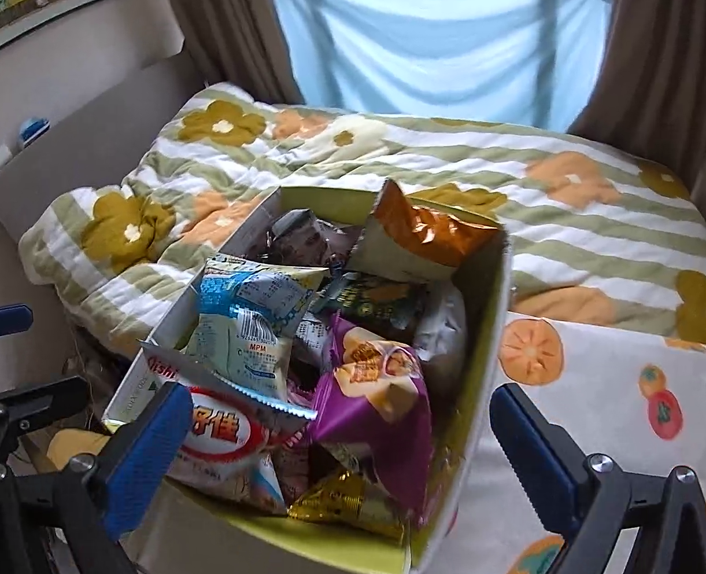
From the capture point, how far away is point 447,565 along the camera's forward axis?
0.22 meters

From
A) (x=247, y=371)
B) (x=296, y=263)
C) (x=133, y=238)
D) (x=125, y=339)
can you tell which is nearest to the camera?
(x=247, y=371)

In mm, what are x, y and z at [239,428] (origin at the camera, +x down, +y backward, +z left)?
(74, -169, 59)

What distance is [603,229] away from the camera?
0.70m

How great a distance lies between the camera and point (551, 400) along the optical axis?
30.4 centimetres

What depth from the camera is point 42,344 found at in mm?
809

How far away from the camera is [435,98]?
129.5 centimetres

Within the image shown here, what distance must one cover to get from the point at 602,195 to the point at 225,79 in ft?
5.00

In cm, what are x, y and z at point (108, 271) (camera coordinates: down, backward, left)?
(-3.8, -73.5, 60.7)

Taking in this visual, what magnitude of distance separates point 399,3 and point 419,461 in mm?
1478

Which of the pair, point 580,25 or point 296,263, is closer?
point 296,263

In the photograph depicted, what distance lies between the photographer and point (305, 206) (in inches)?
15.00

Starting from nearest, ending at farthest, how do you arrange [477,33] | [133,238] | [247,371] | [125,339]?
[247,371] → [125,339] → [133,238] → [477,33]

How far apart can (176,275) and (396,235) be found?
2.147 ft

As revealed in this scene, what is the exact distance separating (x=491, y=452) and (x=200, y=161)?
1032mm

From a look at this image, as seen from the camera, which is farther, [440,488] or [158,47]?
[158,47]

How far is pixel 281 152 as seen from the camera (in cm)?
106.3

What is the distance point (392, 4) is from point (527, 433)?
150.1 cm

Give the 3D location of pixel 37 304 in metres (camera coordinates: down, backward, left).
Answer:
(0.055, -0.789, 0.990)

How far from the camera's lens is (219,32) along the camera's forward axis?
1.14 meters

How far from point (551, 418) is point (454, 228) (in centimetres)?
20.7

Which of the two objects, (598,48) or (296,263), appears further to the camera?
(598,48)

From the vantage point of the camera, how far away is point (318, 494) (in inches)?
9.25
